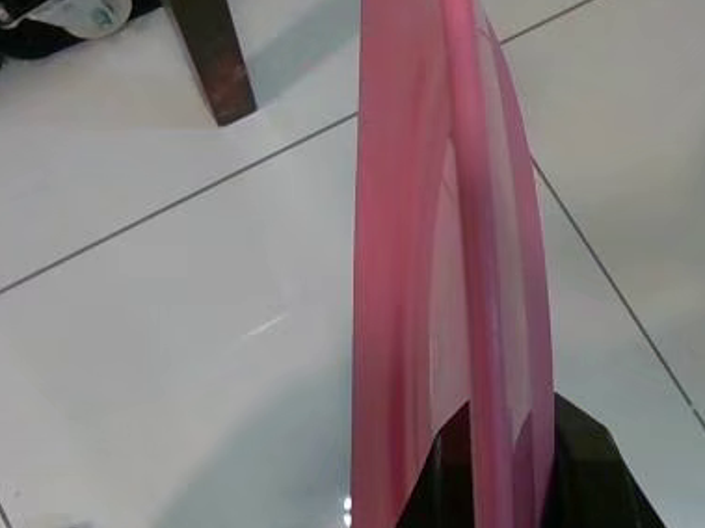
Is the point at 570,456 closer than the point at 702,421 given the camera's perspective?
Yes

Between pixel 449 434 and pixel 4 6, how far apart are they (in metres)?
0.72

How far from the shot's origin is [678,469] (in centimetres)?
65.4

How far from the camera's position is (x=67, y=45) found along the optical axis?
79.4cm

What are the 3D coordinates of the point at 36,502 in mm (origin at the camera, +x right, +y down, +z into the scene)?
(-275, 210, 666)

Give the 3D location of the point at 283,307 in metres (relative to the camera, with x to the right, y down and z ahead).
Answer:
(-0.064, 0.043, 0.720)

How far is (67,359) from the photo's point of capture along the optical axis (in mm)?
702

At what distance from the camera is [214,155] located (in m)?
0.76

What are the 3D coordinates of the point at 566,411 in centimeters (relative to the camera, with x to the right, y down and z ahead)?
(2.6, 1.8, 8.8)

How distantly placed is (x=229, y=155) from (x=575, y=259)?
35.3cm

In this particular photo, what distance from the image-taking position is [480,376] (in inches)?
2.53

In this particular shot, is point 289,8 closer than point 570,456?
No

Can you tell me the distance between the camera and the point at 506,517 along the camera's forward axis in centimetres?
6.4

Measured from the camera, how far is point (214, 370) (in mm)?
700

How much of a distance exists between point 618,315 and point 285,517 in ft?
1.19

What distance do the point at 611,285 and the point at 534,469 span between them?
66.6 cm

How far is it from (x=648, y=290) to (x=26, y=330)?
0.58 metres

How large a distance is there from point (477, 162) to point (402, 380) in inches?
4.83

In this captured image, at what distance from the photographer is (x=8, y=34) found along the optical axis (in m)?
0.77

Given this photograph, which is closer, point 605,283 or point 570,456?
point 570,456

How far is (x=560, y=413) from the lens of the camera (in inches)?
3.42
